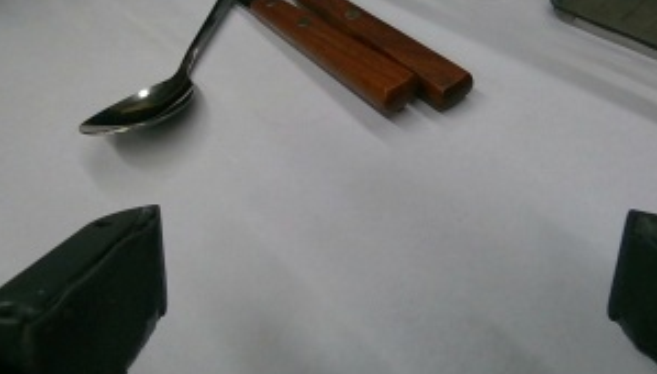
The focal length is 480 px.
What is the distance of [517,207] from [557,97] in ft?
0.169

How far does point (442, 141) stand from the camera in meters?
0.161

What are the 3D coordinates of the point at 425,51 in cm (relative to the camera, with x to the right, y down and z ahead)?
(3.6, -5.0, 17.5)

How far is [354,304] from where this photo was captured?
130 millimetres

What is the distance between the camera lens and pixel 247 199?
0.518ft

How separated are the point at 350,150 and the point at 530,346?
0.082 metres

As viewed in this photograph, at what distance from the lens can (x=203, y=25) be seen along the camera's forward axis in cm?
22.1

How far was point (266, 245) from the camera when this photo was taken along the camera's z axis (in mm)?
146

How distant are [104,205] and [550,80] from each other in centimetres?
16.5

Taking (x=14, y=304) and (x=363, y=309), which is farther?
(x=363, y=309)

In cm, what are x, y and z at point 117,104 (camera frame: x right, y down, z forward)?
(-7.9, -3.1, 18.1)

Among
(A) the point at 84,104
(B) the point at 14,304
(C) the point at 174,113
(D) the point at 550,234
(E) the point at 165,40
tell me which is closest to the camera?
(B) the point at 14,304

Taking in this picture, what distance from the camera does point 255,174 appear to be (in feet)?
0.539

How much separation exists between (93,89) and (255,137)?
0.086 metres

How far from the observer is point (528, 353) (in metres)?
0.115

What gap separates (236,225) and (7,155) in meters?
0.108

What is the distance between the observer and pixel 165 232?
15.5 cm

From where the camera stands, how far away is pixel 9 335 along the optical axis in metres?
0.052

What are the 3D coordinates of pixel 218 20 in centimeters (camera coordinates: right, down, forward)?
(-5.1, -7.8, 22.5)

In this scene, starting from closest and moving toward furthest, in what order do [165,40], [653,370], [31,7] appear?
[653,370] → [165,40] → [31,7]

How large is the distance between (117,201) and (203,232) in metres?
0.037

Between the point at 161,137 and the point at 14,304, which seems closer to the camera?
the point at 14,304
